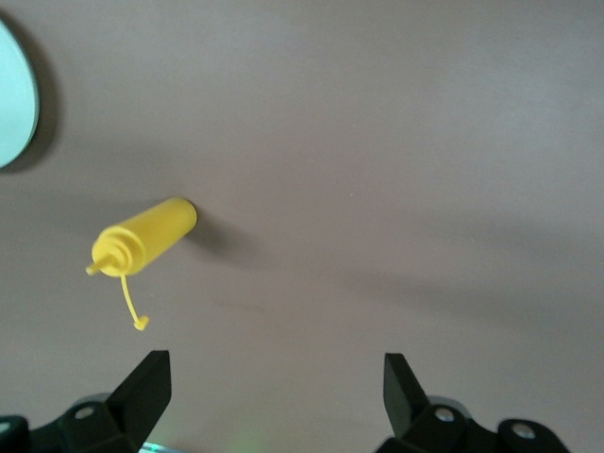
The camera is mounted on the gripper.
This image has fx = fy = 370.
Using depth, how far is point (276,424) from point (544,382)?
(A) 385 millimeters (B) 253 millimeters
(A) 385 millimeters
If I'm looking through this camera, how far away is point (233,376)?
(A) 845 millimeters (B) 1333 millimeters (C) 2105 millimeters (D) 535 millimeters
(D) 535 millimeters
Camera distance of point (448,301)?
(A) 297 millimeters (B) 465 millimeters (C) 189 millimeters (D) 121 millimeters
(B) 465 millimeters
